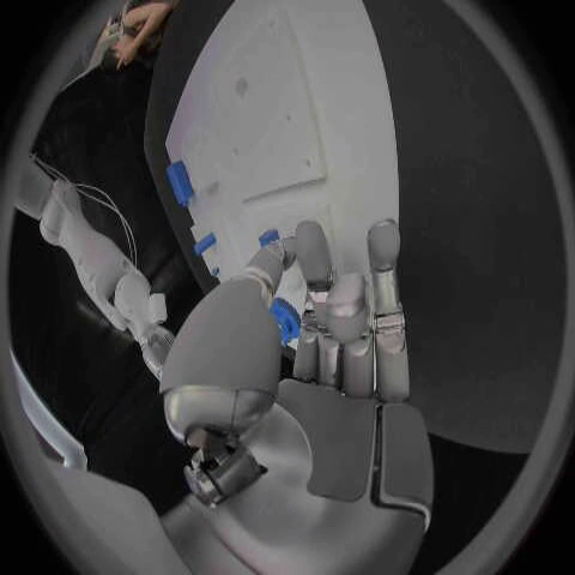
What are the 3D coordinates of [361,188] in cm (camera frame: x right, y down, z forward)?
(4.8, -5.3, 9.6)

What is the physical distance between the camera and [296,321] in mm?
219

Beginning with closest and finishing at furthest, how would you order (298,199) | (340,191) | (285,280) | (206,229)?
(340,191) → (298,199) → (285,280) → (206,229)

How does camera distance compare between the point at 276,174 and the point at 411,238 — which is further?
the point at 276,174

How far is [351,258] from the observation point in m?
0.128

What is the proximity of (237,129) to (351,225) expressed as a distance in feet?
0.404

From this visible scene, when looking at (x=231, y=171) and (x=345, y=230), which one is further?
(x=231, y=171)

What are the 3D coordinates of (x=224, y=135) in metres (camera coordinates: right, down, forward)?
(-0.067, -0.125, 0.131)

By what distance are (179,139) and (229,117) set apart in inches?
6.18

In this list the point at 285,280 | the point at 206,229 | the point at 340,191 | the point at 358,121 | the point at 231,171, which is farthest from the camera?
the point at 206,229

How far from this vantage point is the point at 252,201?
0.546 ft

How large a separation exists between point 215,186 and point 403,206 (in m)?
0.219

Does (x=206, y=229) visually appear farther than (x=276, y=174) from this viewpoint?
Yes

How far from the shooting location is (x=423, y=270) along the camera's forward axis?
3.68 inches

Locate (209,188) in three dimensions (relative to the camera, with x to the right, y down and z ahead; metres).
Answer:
(-0.120, -0.118, 0.207)

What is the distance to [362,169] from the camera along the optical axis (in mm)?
88

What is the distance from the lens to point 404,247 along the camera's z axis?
0.317 ft

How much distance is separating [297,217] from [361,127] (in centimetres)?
7.5

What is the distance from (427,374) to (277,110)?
245mm

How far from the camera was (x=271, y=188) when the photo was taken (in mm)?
133

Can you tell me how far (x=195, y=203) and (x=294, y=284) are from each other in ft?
0.754

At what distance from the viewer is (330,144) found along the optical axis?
92 millimetres

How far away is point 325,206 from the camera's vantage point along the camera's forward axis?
0.377 ft
